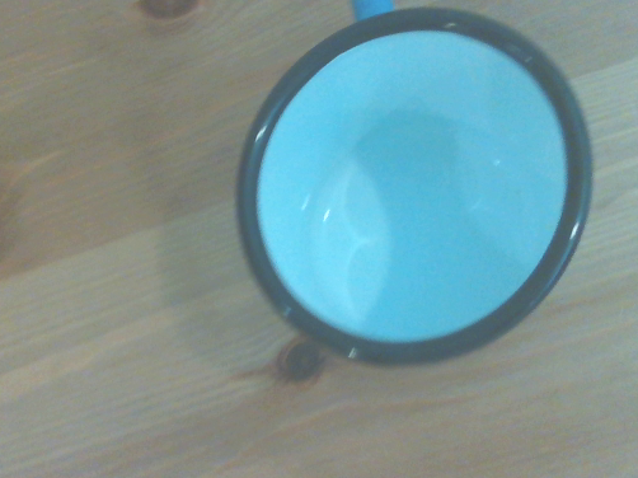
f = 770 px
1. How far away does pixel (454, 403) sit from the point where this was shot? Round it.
26 cm
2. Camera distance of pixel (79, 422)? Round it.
29 cm
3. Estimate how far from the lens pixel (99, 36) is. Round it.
31 cm
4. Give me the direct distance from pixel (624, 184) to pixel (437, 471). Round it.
11 cm
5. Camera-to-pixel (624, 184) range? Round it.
26 cm
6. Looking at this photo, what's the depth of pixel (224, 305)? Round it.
28 cm
